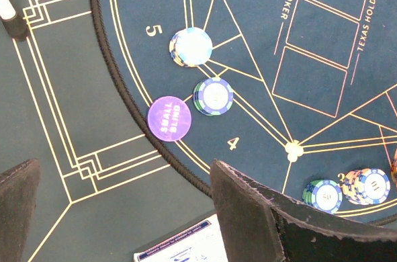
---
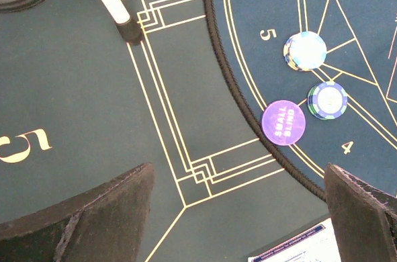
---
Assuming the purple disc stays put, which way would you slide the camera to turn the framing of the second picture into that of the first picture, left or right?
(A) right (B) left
(A) right
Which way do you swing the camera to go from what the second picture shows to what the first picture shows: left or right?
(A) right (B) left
(A) right
